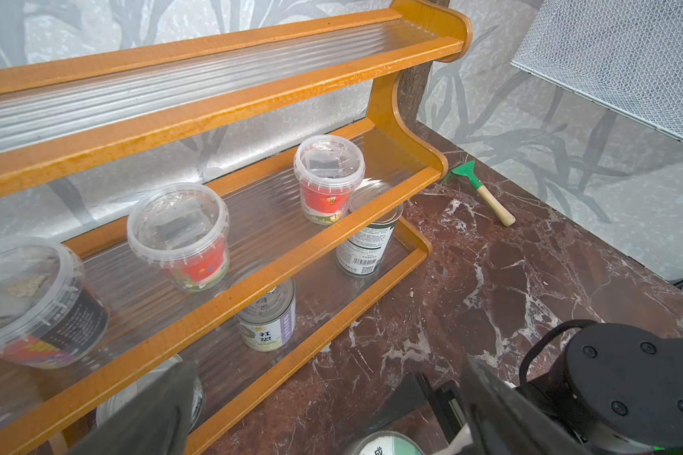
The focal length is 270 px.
Question: Hey, is the red-labelled cup at (328, 158) within 9 cm of your fingertips right now? Yes or no?
Answer: no

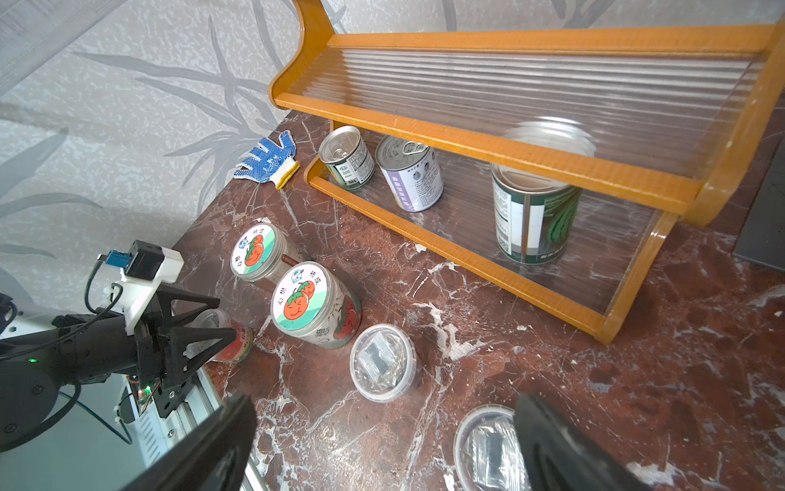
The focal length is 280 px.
Question: Hey, is the purple-labelled can at (407, 162) within 60 cm of your fingertips right now? Yes or no?
Answer: yes

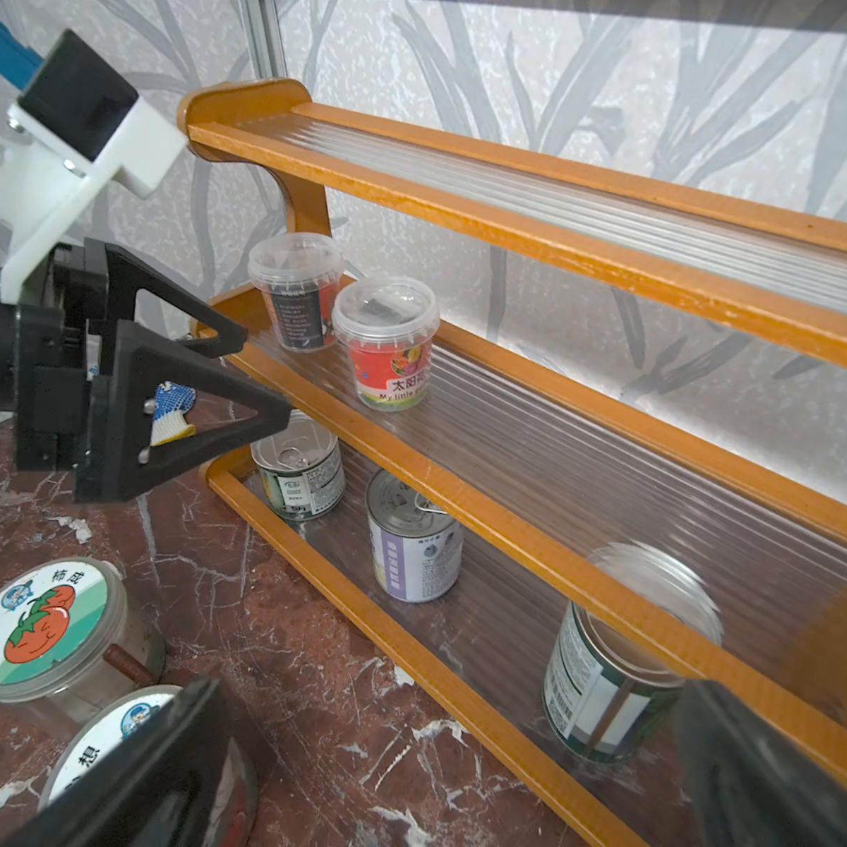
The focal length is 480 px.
Question: Hey, is the purple-labelled can within 35 cm of your fingertips right now? Yes or no?
Answer: yes

